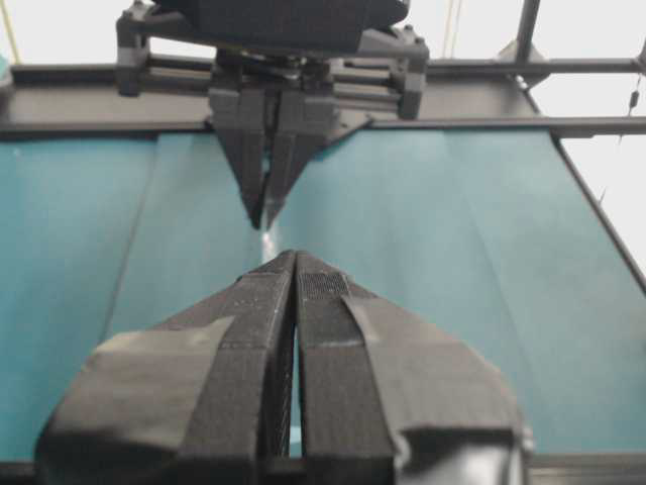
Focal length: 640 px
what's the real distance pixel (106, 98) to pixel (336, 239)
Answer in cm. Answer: 41 centimeters
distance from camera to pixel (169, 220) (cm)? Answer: 62 centimeters
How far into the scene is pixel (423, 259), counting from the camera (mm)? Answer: 573 millimeters
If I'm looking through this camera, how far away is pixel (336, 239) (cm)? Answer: 59 centimeters
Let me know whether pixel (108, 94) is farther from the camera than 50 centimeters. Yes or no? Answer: yes
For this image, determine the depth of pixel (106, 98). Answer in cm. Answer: 82 centimeters
